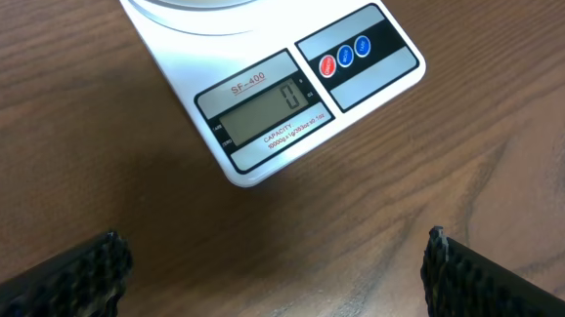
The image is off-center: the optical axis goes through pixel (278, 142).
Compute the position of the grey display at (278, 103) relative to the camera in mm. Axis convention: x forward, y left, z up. 192, 1, 23
